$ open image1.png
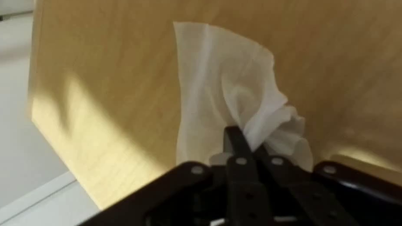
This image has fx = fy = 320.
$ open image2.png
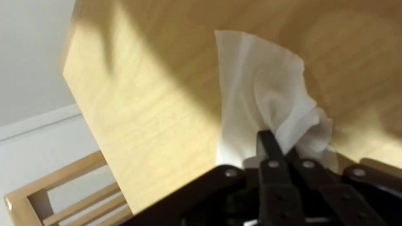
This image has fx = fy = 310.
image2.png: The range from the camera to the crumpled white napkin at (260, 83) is 15.7 centimeters.
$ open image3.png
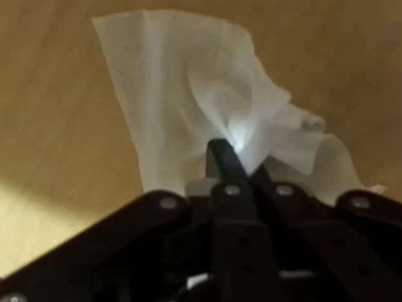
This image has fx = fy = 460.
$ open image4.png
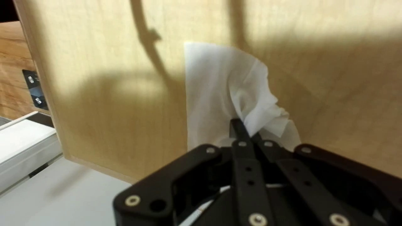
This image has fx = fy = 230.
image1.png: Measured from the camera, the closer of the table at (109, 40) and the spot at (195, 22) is the spot at (195, 22).
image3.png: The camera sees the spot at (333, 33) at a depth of 14.6 centimeters.
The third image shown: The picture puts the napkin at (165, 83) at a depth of 16.5 centimeters.
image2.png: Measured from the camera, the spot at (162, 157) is 30.5 centimeters away.
